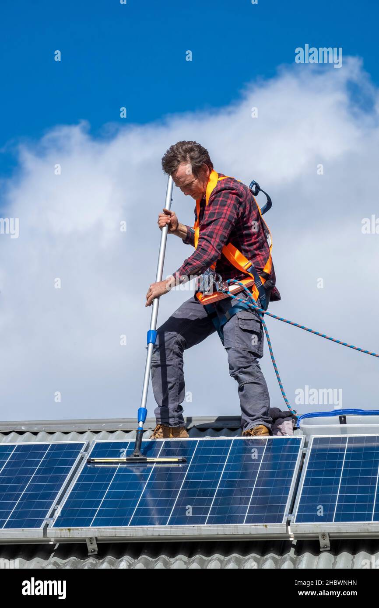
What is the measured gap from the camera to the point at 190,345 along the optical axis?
813cm

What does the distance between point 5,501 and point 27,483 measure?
0.24 metres

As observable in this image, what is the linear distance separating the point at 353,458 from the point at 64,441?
2987 mm

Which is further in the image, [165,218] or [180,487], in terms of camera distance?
[165,218]

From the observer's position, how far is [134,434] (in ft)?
28.8

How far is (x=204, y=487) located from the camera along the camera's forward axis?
6.47 metres

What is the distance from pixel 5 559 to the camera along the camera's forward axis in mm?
6574

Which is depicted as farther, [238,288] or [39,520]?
[238,288]

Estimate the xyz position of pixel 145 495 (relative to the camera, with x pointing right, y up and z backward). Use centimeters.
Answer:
(-33, -144, -650)

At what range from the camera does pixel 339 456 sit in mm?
6570

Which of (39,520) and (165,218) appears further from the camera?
(165,218)

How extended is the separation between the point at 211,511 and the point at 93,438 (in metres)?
2.92

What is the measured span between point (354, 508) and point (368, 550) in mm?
316

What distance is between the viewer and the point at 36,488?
688 cm

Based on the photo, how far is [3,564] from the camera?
6.51m

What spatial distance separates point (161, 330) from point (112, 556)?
2364 millimetres

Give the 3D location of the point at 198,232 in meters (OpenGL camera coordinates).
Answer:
(0.09, 0.65, -7.85)

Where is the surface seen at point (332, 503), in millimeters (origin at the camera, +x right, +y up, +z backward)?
(998, -1389, -6043)

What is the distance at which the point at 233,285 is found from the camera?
7660 mm

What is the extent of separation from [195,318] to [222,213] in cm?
113

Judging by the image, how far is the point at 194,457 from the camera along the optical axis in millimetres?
6895
